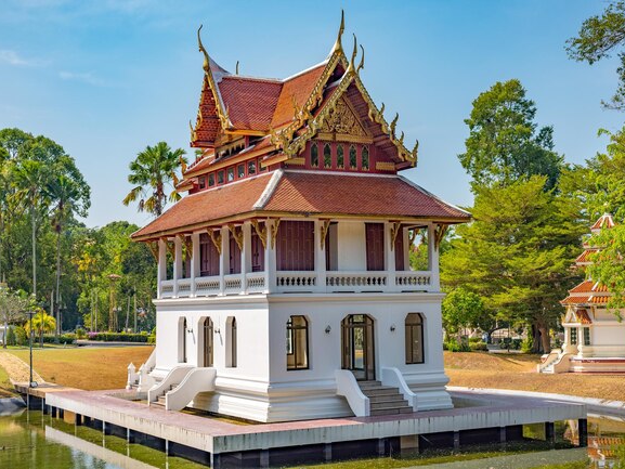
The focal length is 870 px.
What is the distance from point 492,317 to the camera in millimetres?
53591

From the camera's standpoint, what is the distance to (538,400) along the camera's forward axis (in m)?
29.4

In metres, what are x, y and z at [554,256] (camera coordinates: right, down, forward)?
(13.50, 1.21, 48.52)

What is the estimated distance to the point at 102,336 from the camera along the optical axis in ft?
218

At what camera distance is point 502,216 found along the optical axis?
168ft

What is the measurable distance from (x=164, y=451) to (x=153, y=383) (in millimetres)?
6925

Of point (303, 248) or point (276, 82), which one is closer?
point (303, 248)

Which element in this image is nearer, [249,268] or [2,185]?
[249,268]

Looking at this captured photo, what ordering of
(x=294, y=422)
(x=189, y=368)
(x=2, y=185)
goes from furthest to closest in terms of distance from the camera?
(x=2, y=185) → (x=189, y=368) → (x=294, y=422)

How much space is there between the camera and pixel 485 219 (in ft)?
171

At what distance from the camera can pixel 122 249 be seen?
77.4 meters

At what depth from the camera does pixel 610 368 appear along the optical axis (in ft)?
135

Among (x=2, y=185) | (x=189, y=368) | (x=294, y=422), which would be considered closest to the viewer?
(x=294, y=422)

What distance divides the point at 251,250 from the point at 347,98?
18.8 ft

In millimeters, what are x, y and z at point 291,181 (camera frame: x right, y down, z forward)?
(-624, -1610, 26346)

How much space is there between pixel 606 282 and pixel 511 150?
33.9m

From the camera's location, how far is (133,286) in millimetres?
76550

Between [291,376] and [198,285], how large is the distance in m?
6.21

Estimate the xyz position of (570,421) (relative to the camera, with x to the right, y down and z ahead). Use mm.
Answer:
(8857, 6438, 29816)

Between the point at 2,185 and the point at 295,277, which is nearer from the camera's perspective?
the point at 295,277

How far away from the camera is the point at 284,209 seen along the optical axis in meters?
24.6

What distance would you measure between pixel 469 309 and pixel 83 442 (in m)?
28.2

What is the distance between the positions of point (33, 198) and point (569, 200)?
37.9m
